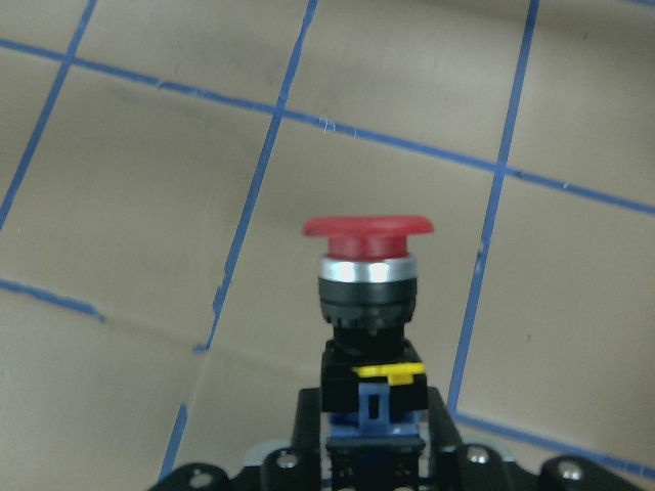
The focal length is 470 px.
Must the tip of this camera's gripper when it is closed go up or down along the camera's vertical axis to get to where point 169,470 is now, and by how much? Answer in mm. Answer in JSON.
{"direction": "down", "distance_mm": 145}

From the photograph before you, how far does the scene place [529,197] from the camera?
483mm

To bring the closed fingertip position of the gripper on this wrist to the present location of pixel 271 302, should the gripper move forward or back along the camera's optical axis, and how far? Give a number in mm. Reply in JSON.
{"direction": "forward", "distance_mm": 302}

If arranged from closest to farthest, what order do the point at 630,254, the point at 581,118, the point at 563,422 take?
1. the point at 563,422
2. the point at 630,254
3. the point at 581,118

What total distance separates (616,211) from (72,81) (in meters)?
0.587

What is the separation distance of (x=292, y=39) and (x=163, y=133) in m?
0.174

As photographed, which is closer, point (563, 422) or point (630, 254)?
point (563, 422)

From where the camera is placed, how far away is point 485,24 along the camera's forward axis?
0.524m

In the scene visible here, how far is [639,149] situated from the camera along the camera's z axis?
0.494m

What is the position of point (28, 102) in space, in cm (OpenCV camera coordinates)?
(-32.3, -15.5, 50.6)

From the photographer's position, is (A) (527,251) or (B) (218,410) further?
(A) (527,251)

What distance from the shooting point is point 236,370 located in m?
0.448

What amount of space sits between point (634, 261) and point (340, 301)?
1.488ft

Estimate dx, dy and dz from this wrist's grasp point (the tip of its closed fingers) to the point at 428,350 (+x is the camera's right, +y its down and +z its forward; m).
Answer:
(0.081, 0.041, 0.292)

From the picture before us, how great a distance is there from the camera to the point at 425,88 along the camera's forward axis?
50.9 centimetres

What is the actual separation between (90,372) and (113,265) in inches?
4.08

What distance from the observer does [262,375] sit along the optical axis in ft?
1.468

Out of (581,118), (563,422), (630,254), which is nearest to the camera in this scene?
(563,422)

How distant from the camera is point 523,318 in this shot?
0.458 metres

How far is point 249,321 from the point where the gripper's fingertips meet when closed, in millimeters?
312

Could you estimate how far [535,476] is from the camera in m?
0.113

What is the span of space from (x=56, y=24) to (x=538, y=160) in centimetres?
54.5

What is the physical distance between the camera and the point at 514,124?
0.500 metres

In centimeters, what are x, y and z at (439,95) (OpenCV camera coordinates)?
(11.7, -16.2, 50.7)

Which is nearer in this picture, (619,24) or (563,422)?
(563,422)

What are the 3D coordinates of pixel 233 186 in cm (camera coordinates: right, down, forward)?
(-9.9, -6.2, 48.6)

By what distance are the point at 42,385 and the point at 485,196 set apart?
18.40 inches
